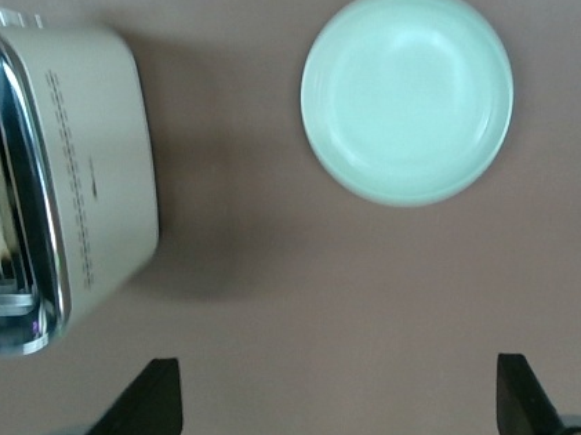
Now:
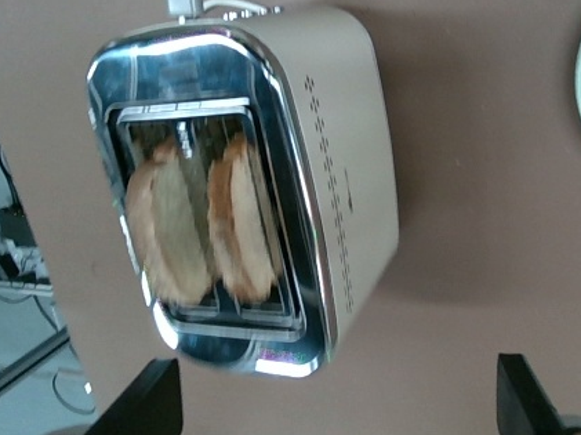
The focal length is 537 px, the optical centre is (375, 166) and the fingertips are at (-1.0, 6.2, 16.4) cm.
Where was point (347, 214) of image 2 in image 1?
[89, 199]
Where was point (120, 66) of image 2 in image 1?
out of view
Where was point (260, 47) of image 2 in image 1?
[1, 42]
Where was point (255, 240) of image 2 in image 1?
out of view
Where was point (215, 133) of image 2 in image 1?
out of view
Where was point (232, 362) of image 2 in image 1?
out of view
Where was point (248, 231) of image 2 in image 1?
out of view
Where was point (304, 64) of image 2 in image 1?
[49, 61]
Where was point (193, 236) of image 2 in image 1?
out of view
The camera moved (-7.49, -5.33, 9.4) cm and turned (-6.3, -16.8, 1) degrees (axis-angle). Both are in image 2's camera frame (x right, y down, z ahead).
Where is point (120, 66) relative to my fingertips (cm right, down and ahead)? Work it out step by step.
In image 1: out of view, so can't triangulate
Estimated depth ≈ 33.0 cm
Right of the camera = (x - centre x) · depth / focal length = (120 - 375) · 33.0 / 537 = -15.7 cm
Down from the camera = (y - centre y) · depth / focal length = (66 - 166) · 33.0 / 537 = -6.1 cm
From the fingertips = (right, down, depth) - fingertips = (-15.7, -6.1, 33.0) - (-1.0, 6.2, 16.4) = (-14.7, -12.3, 16.6) cm
If I closed now, would that point be between the fingertips? no
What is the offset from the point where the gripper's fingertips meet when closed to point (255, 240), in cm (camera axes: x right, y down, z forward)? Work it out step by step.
In image 1: out of view, so can't triangulate
Estimated depth ≈ 32.6 cm
Right of the camera = (x - centre x) · depth / focal length = (255 - 375) · 32.6 / 537 = -7.3 cm
Down from the camera = (y - centre y) · depth / focal length = (240 - 166) · 32.6 / 537 = 4.5 cm
From the fingertips = (right, down, depth) - fingertips = (-7.3, 4.5, 32.6) - (-1.0, 6.2, 16.4) = (-6.3, -1.7, 16.2) cm
If I closed now, would that point be between the fingertips? no
